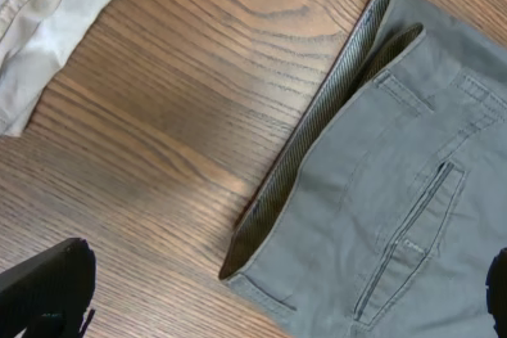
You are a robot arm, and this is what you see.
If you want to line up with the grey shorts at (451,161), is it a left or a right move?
right
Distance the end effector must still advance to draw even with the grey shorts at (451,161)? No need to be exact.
approx. 20 centimetres
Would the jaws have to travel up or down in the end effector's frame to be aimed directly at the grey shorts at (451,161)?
down
